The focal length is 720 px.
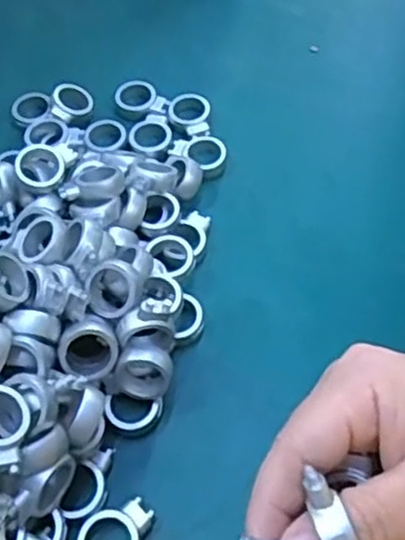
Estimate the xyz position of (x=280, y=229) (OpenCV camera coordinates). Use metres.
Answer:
(0.044, -0.023, 0.401)

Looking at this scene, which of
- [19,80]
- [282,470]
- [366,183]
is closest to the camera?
[282,470]

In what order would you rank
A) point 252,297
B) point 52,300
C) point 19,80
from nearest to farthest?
point 52,300
point 252,297
point 19,80

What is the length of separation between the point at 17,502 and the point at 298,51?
33.4 cm

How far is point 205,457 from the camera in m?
0.336

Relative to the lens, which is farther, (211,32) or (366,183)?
(211,32)

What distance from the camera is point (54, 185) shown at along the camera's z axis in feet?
1.226

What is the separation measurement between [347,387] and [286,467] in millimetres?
34

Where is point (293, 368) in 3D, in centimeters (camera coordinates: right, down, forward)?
(4.5, 4.8, 35.8)

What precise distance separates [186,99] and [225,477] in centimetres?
22.7

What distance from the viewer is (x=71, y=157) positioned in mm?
380

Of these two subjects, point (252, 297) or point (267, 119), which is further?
point (267, 119)

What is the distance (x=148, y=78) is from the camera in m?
0.450

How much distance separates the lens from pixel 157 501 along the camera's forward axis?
1.066 feet

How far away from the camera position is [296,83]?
0.460 metres

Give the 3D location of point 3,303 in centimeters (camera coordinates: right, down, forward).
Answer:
(-8.6, 1.4, 31.0)

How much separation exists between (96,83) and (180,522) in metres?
0.271

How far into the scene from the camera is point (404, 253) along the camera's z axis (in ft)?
1.298

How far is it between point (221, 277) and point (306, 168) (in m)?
0.094

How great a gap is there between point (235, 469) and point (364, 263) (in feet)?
0.435

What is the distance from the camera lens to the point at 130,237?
1.244 ft

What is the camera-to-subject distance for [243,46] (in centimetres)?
47.4

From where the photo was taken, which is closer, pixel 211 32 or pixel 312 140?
pixel 312 140
